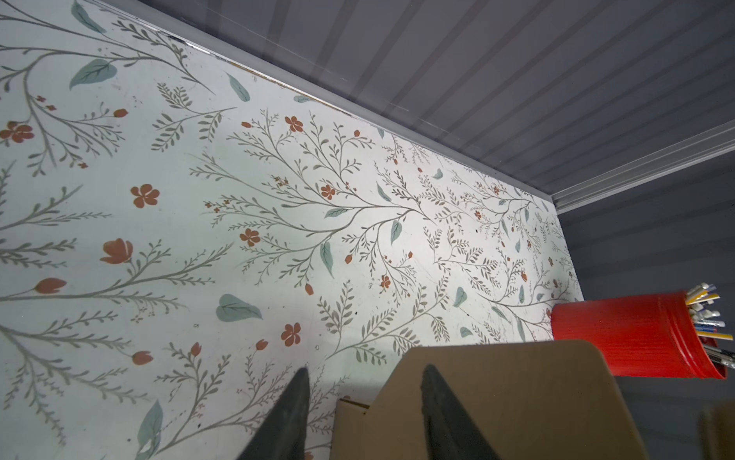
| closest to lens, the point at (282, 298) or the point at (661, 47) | point at (282, 298) |
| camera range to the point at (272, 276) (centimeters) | 21.6 |
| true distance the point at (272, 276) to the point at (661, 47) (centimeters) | 51.0 |
